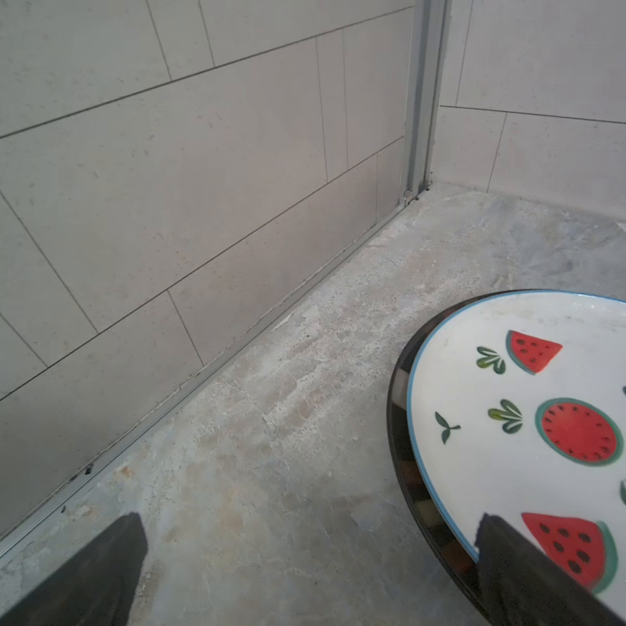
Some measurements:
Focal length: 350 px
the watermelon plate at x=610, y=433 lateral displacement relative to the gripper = Right 0.17 meters
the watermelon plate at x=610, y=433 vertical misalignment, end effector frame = Down 0.04 meters
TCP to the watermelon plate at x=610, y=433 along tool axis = 0.08 meters
